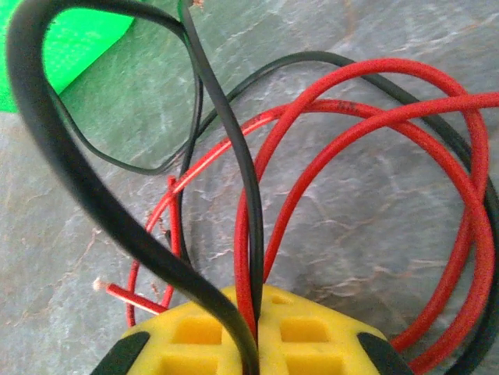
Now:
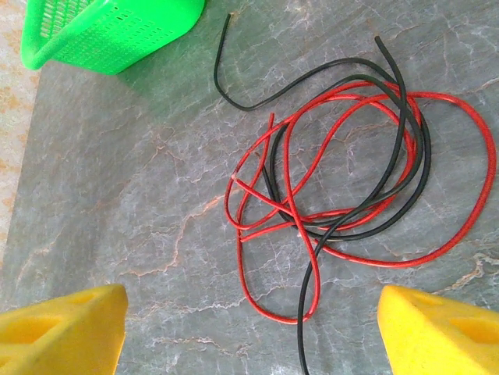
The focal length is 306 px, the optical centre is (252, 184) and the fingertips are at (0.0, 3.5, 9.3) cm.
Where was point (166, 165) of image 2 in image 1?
[107, 262]
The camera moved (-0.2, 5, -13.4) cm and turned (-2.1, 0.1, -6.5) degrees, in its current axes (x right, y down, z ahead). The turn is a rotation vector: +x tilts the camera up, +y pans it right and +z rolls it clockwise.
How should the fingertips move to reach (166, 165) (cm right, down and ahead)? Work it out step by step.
Same point in image 1: (107, 262)
Lens distortion: small
Without the rotation = (107, 262) rotated by (2.1, -0.1, 6.5) degrees = (100, 233)
Disparity in y = 233 − 165 = 68 px
Pixels from centre = 233 − 184 = 49 px
Depth = (focal length × move down − pixels from centre × move ahead) / disparity = (306 × 5 − 49 × (-13.4)) / 68 = (1530 − (-656.6)) / 68 = 2186.6 / 68 = 32.2 cm
Right of the camera = (x − centre x) × depth / focal length = (166 − 252) × 32.2 / 306 = -9.0 cm
Down from the camera = (y − centre y) × depth / focal length = (165 − 184) × 32.2 / 306 = -2.0 cm
From the fingertips = (right, down, depth) − fingertips = (-9.0, -2.0, 32.2) − (0.0, 3.5, 9.3) = (-9.0, -5.5, 22.9) cm
Would closing now pinch that exact spot? no
